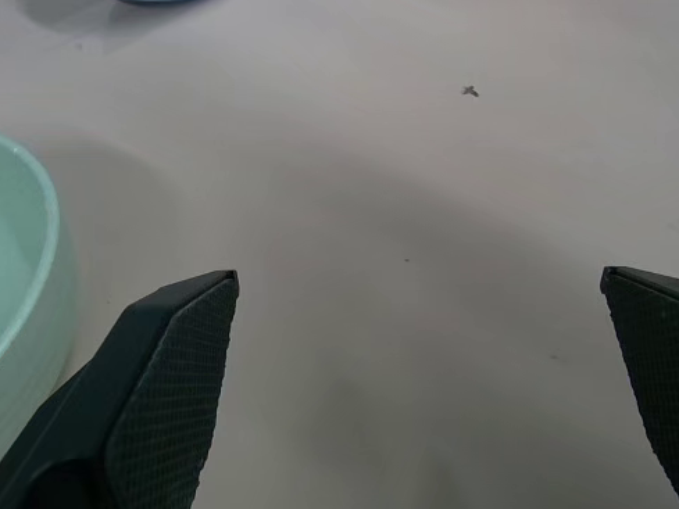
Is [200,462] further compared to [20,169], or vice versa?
[20,169]

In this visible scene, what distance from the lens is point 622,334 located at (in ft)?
0.31

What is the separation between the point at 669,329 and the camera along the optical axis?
0.260 feet

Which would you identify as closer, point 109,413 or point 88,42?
point 109,413

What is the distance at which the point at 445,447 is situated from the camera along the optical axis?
0.506 feet

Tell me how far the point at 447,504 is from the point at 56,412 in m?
0.11

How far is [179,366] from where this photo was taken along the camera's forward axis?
7.6 cm

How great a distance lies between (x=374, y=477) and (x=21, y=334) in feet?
0.32

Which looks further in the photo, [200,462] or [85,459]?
[200,462]

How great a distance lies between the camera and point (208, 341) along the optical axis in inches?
3.47

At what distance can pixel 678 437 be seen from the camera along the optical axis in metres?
0.08

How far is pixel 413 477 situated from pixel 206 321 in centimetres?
9.2

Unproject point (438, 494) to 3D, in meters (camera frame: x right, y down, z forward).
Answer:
(0.027, 0.065, 0.147)

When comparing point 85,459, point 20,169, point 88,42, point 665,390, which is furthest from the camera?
point 88,42

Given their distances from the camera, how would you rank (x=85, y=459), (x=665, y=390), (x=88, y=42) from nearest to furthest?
(x=85, y=459) < (x=665, y=390) < (x=88, y=42)

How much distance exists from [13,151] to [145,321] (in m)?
0.14

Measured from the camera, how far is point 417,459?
15.4 centimetres

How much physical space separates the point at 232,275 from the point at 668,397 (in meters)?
0.08

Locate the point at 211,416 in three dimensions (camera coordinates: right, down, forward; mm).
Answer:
(-20, 26, 88)

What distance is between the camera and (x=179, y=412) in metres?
0.07

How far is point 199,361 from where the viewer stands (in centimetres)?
8.3

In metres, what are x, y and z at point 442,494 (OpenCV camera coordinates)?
(0.028, 0.065, 0.147)
